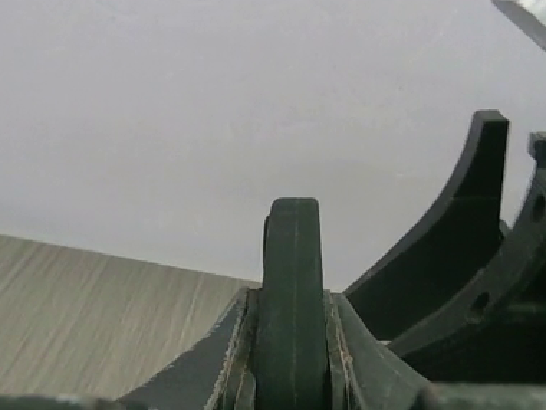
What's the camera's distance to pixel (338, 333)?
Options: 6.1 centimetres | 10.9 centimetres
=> 10.9 centimetres
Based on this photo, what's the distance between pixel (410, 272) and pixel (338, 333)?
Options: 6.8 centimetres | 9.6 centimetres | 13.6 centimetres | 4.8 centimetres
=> 13.6 centimetres
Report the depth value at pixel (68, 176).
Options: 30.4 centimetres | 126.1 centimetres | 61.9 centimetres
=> 61.9 centimetres
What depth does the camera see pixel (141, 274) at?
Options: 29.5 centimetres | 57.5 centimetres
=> 57.5 centimetres
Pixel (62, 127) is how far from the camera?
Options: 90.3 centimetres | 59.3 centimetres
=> 59.3 centimetres
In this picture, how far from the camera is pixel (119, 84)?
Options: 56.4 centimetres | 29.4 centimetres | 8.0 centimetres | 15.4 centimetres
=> 56.4 centimetres
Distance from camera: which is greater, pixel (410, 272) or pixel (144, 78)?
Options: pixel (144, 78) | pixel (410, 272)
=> pixel (144, 78)
